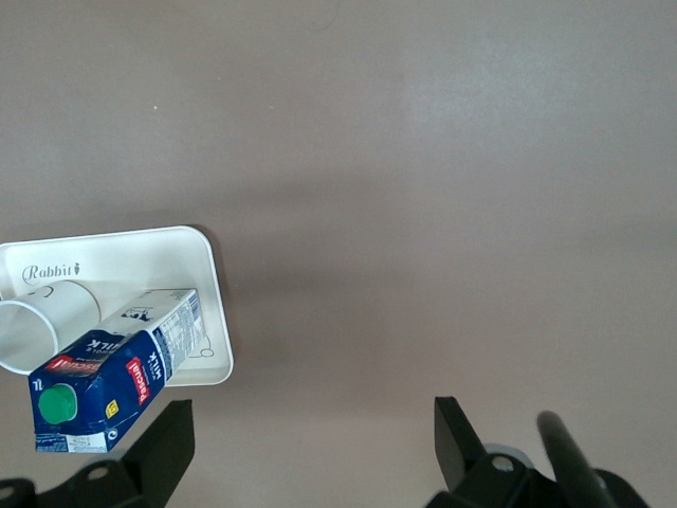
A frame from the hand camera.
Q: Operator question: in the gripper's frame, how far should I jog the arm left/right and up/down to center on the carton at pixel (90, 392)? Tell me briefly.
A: You'd move 20.1 centimetres to the left and 7.7 centimetres down.
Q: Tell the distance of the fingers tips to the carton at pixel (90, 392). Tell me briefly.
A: I estimate 27.7 centimetres.
